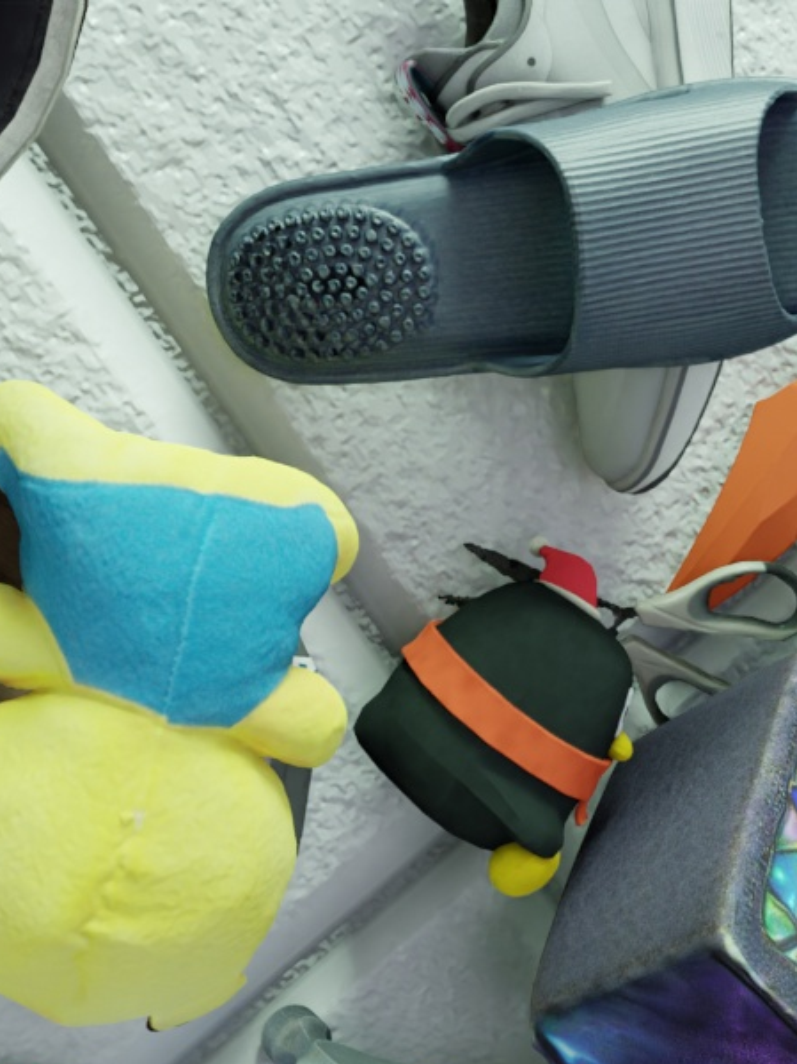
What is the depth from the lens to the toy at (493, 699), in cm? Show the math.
Opposite edges: (591, 565), (428, 817)
True span across the view ≈ 12.0 cm
Span in pixels = √((591 − 428)² + (817 − 565)²) = 300 px
Focal length ≈ 1630 px
Distance = focal length × true span / span in pixels = 1630 × 12.0 / 300 = 65.2 cm
